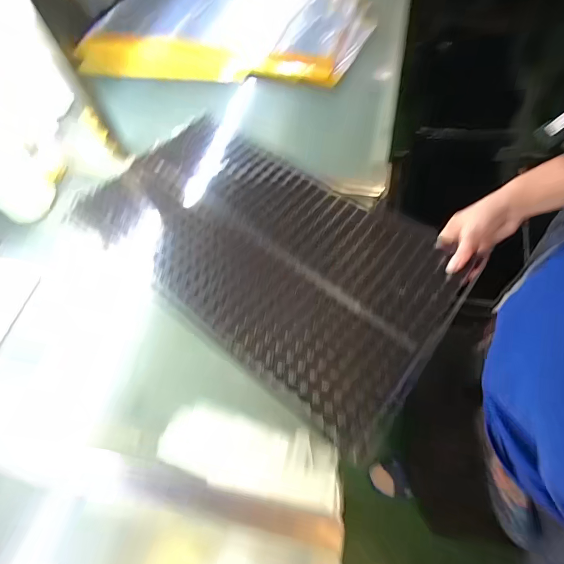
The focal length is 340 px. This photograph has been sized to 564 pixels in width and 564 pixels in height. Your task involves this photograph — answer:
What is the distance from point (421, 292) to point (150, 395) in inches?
17.47

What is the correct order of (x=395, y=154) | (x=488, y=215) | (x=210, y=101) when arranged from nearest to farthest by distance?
(x=488, y=215), (x=210, y=101), (x=395, y=154)

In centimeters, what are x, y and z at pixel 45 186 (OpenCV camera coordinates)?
(-42.1, -17.2, 63.8)

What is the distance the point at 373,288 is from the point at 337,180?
582 mm

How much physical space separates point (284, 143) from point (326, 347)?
0.666 metres

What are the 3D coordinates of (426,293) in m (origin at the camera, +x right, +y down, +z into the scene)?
(0.211, 0.016, 0.489)

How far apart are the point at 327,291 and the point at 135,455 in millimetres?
321

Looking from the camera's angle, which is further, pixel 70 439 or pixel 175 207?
pixel 175 207

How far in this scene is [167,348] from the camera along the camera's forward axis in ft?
1.984

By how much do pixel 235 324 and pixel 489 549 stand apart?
3.750 ft

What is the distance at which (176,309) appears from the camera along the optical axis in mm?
518

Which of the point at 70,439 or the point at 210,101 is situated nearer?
the point at 70,439

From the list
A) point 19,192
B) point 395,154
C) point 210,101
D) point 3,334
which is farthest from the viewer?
point 395,154

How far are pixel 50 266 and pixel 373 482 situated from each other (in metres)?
1.000

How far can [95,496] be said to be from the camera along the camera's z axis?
43.6 centimetres

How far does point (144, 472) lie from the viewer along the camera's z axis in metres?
0.416

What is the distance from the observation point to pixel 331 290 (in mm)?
509

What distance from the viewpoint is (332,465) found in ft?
1.330

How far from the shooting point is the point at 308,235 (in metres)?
0.561

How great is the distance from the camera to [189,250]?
1.846 ft

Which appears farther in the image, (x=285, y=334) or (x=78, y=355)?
(x=78, y=355)

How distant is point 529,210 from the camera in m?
0.412

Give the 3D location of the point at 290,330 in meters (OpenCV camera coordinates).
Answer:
(0.013, 0.067, 0.485)
